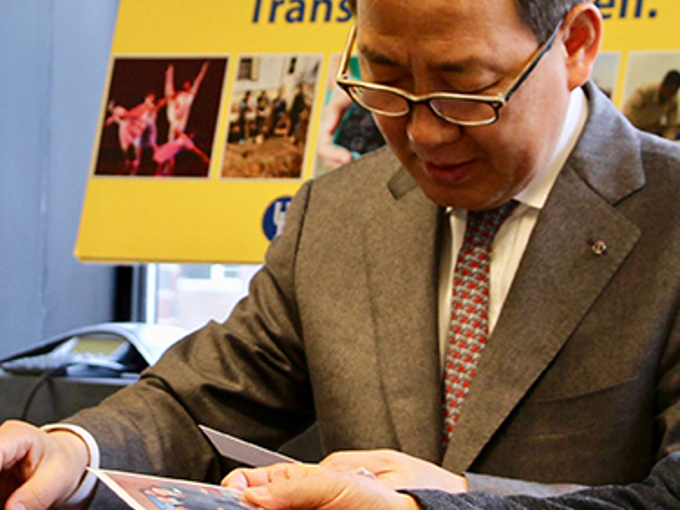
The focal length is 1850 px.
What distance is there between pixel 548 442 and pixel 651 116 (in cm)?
109

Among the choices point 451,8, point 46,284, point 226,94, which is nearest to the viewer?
point 451,8

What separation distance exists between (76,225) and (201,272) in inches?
12.0

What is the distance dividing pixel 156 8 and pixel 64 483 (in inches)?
67.0

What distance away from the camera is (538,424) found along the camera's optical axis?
6.98 ft

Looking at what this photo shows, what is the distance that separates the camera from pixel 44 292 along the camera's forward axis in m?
4.10

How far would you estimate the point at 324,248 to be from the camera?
2357 mm

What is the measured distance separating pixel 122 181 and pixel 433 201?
4.27 feet

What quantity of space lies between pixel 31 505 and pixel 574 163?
0.78 metres

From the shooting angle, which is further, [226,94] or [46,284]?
[46,284]

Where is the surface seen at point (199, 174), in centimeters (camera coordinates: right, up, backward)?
(-26, 15, -341)

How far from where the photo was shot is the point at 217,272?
4136 millimetres

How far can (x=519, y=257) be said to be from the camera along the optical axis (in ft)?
7.33

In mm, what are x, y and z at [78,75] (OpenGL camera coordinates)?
(-588, 405, -4120)

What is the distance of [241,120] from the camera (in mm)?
3386

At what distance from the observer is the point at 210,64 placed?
11.2ft

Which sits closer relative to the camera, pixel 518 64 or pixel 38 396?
pixel 518 64

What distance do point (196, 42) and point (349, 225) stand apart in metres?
1.18

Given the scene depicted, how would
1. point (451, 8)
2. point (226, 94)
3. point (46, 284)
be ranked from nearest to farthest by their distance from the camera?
point (451, 8)
point (226, 94)
point (46, 284)

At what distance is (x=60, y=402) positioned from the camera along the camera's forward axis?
3.52m

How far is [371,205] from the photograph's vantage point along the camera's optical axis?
2353 millimetres

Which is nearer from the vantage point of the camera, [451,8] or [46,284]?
[451,8]

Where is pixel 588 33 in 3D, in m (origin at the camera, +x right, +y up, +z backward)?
(0.30, 0.27, -2.26)
